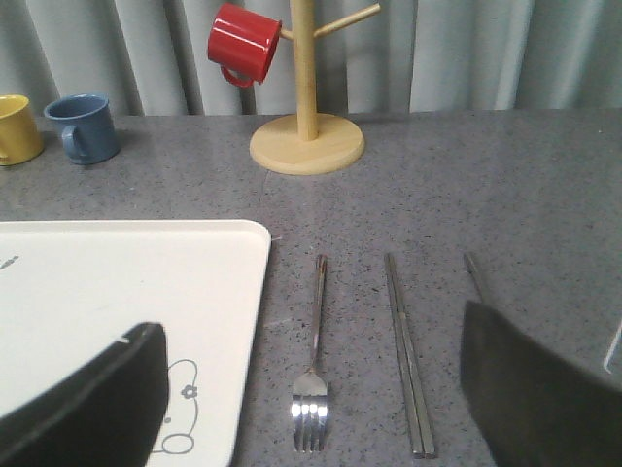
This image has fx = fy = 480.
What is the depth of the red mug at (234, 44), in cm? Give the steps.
Physical size ≈ 7.1 cm
Opposite edges: (209, 35), (271, 58)
Size in pixels = √((271 - 209)² + (58 - 35)²) = 66 px
Distance = focal length × physical size / size in pixels = 480 × 7.1 / 66 = 51.6 cm
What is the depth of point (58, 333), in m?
0.39
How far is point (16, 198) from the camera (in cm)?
54.8
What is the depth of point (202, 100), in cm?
71.6
